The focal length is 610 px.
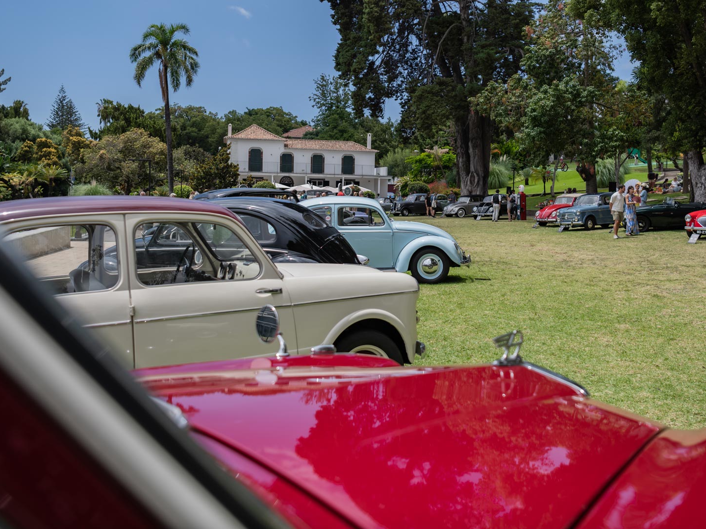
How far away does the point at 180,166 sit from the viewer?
54.9 m

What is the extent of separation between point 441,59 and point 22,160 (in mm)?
30525

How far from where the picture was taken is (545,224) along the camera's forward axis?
2641 centimetres

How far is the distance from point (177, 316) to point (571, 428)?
2874 mm

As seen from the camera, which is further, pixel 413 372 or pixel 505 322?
pixel 505 322

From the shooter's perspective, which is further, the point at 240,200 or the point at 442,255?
the point at 442,255

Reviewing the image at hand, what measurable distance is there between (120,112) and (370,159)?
28.6 m

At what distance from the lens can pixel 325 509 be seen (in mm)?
1140

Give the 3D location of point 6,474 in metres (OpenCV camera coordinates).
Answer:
(-0.25, 0.15, 0.46)

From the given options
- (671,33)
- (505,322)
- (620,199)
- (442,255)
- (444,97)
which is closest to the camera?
(505,322)

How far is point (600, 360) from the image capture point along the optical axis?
623 centimetres

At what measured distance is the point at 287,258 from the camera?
769 cm

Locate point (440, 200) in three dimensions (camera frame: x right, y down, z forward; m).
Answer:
(5.72, -4.19, 39.75)

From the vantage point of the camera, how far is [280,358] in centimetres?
243

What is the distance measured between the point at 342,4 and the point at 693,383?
36.3 m

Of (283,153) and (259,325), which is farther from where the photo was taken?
(283,153)

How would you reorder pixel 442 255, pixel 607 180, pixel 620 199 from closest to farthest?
pixel 442 255 < pixel 620 199 < pixel 607 180

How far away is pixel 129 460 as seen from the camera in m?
0.49

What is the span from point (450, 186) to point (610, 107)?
88.6 feet

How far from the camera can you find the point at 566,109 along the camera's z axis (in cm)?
2971

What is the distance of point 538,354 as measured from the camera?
649 cm

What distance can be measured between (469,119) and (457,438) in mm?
37772

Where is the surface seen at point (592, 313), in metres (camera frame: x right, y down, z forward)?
(3.44, 0.70, 8.57)
